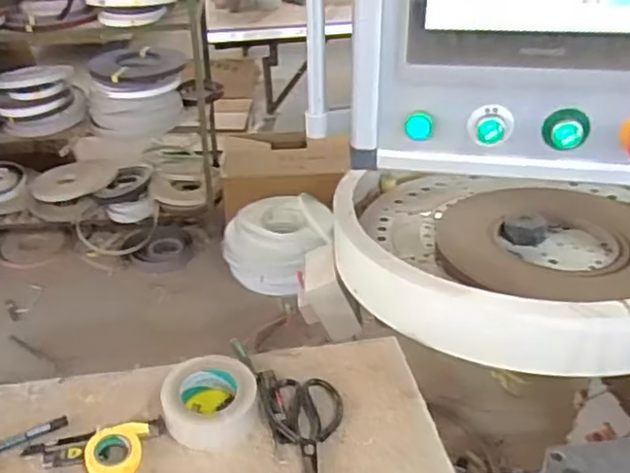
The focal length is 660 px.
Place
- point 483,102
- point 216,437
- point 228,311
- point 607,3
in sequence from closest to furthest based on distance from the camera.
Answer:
point 607,3 < point 483,102 < point 216,437 < point 228,311

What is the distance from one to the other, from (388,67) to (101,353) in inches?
82.77

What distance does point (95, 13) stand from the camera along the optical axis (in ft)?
8.159

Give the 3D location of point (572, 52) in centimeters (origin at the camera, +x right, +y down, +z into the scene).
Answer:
(24.5, -17.5, 65.0)

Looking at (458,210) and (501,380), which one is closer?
(458,210)

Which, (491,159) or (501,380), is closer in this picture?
(491,159)

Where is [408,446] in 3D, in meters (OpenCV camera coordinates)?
(0.113, 0.258, 0.813)

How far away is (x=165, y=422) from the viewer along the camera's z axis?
840 millimetres

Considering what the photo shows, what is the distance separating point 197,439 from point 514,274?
1.901ft

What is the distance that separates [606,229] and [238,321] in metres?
1.676

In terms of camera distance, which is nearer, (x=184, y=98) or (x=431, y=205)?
(x=431, y=205)

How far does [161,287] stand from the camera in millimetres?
2773

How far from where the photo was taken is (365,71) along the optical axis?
0.700 meters

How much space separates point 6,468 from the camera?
80.2 cm

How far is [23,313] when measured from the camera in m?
2.628

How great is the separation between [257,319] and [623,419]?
1.546 meters

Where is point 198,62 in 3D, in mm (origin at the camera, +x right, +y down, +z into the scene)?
(-467, -693, 2612)

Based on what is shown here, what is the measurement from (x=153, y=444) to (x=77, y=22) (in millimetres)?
2084

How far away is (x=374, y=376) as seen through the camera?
91.5 cm

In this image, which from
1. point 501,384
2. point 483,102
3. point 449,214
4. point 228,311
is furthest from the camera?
point 228,311

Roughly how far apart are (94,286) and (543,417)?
1.814 m

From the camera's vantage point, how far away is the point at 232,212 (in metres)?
2.965

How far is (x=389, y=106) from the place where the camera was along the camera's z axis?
2.334ft
